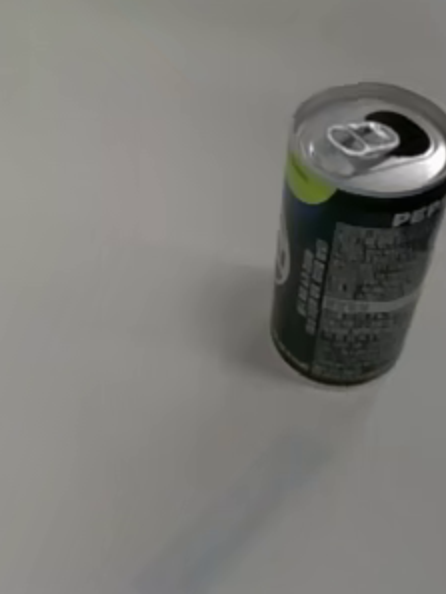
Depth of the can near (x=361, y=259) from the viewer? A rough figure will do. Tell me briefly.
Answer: The camera is 10 inches from the can near (x=361, y=259).
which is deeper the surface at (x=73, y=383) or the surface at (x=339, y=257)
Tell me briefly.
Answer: I'd go with the surface at (x=73, y=383).
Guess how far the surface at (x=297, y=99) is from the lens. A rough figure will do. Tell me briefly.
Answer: Close to 16 inches.
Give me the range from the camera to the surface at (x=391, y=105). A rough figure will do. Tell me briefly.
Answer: Maybe 10 inches.
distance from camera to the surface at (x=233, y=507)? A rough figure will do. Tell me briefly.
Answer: Around 11 inches.
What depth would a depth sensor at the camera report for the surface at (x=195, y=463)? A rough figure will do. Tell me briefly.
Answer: About 11 inches from the camera.
